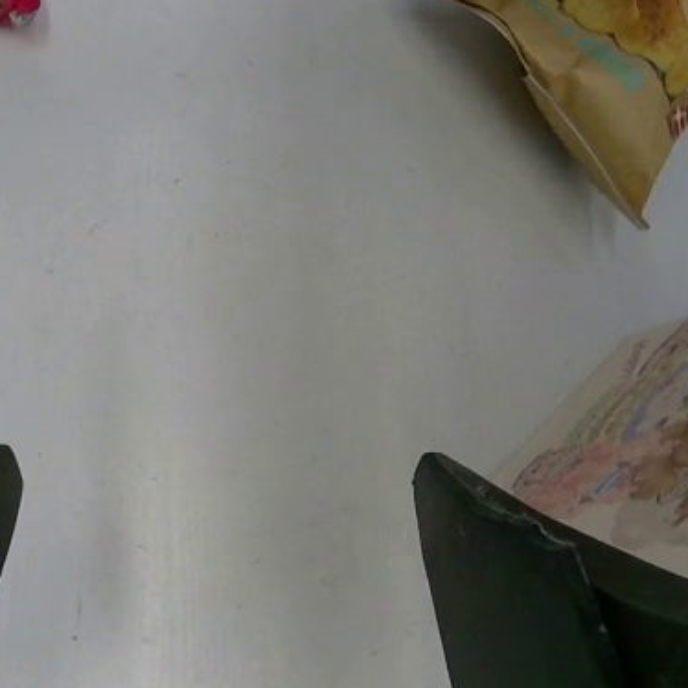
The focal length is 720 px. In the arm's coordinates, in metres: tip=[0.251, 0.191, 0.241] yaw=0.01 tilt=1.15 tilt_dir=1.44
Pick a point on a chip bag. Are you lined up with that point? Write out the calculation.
Chip bag: at (622, 28)
Spot straight below the gripper: (92, 523)
Gap right in the image ≈ 0.285 m
Gap up in the image ≈ 0.295 m
Image right, in the arm's axes = (cos(yaw), sin(yaw)) = (cos(0.01), sin(0.01)) = (1.000, 0.010)
Image up, in the arm's axes = (-sin(yaw), cos(yaw)) = (-0.010, 1.000)
Move = gap right × image right + gap up × image up = 0.285 × (1.000, 0.010) + 0.295 × (-0.010, 1.000) = (0.282, 0.298) m
Target = tip + move = (0.251, 0.191) + (0.282, 0.298) = (0.533, 0.489) m
Length of the move = √(0.282² + 0.298²) = 0.410 m
Lined up (within 0.02 m)? 0.410 ≥ 0.02, so no
